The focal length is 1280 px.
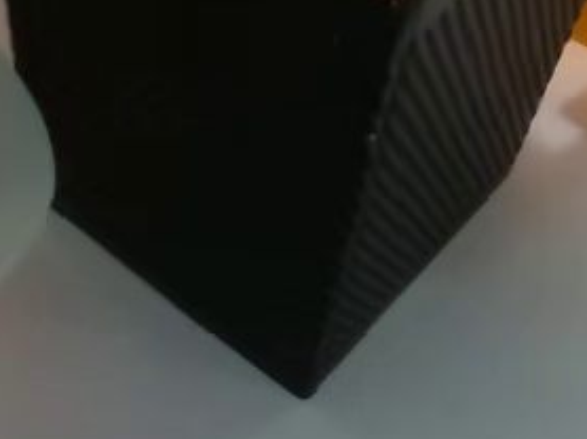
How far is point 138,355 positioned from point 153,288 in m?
0.015

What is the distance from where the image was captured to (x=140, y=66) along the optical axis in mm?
202

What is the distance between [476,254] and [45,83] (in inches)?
3.87

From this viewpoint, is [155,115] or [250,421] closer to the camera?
[155,115]

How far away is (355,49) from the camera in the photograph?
0.541 feet

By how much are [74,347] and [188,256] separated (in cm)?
3.4

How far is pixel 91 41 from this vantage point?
8.11 inches

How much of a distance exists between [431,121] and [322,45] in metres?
0.028

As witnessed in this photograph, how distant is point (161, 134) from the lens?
21.2 cm

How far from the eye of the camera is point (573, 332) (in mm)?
264

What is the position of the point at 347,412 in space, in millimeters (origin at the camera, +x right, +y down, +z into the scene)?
(11, 38, 250)

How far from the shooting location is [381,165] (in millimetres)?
184

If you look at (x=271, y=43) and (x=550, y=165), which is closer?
(x=271, y=43)

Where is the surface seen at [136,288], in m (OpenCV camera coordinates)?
(-0.032, 0.014, 0.260)

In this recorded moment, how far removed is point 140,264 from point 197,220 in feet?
0.111

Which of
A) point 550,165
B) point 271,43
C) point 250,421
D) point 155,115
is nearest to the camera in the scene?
point 271,43

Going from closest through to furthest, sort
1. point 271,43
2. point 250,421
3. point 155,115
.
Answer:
point 271,43 < point 155,115 < point 250,421

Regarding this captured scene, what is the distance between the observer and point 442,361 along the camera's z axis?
258 mm

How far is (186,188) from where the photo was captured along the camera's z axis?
219 mm

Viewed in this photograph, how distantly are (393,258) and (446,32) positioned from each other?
0.068m

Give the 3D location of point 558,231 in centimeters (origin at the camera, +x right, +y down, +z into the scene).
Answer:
(5.7, 0.3, 27.7)

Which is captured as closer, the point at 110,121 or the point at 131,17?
the point at 131,17

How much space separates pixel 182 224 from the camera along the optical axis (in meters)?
0.230
